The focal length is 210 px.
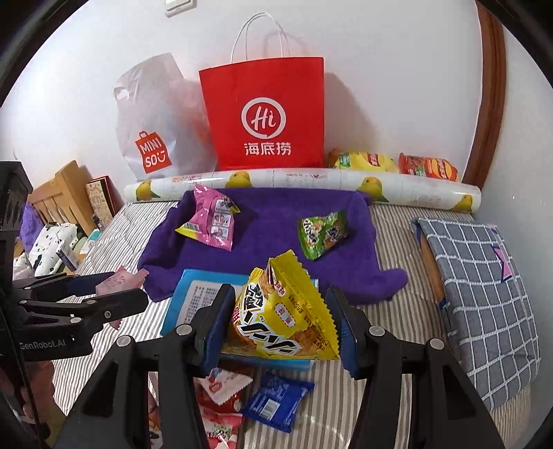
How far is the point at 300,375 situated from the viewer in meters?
0.19

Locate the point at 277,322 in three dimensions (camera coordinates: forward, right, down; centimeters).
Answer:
(8.0, -0.1, 3.4)

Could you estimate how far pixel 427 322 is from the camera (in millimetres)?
216

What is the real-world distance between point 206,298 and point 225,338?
0.12 meters

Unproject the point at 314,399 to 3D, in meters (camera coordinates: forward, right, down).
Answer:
(0.171, 0.035, 0.170)

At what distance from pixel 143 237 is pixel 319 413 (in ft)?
1.38

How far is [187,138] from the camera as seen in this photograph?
384 millimetres

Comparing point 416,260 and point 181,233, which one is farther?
point 181,233

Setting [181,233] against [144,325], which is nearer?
[144,325]

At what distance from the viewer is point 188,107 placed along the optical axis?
361 mm

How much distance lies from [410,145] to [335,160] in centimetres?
22.8

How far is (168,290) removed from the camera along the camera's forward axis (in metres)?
0.27

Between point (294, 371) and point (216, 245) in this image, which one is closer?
point (294, 371)

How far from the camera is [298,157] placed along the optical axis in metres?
0.40

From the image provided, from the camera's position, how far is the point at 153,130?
34.4 centimetres

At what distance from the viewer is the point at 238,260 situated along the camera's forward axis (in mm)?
311

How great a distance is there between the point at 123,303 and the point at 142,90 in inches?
15.49

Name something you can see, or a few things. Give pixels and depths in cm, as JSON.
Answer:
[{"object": "yellow triangular chip bag", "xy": [280, 321], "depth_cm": 8.0}, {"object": "purple towel", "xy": [270, 242], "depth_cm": 33.5}, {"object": "blue tissue pack", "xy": [187, 304], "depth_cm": 19.9}, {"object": "dark blue wrapper", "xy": [277, 401], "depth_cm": 15.8}, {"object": "green triangular bag", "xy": [321, 235], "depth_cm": 29.0}, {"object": "pink pouch", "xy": [211, 221], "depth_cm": 32.4}]
